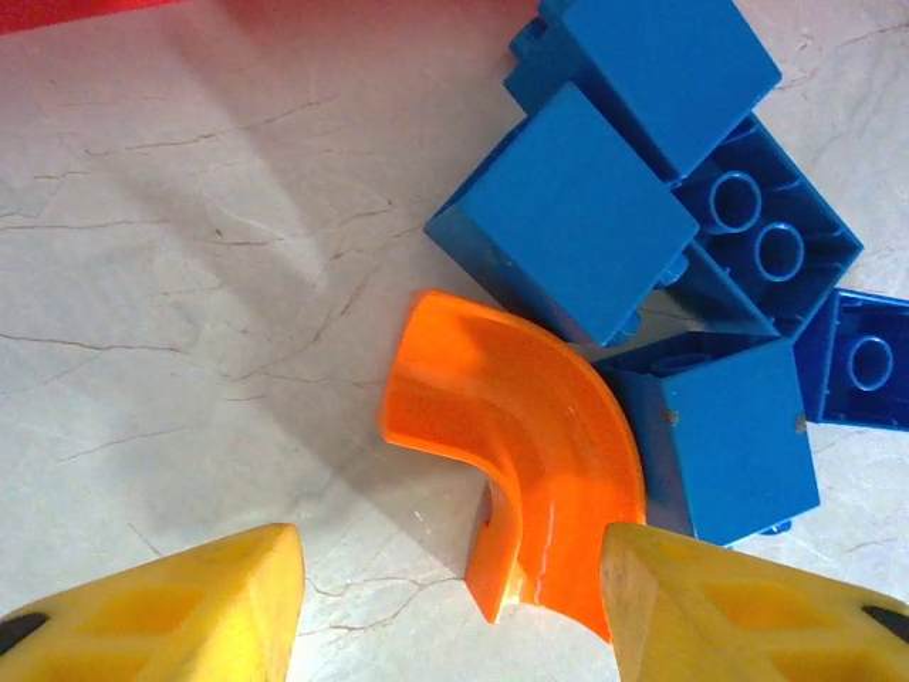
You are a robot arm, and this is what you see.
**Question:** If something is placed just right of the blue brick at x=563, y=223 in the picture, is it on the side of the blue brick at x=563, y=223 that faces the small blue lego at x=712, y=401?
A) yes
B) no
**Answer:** A

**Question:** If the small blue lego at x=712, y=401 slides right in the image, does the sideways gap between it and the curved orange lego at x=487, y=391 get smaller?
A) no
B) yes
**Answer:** A

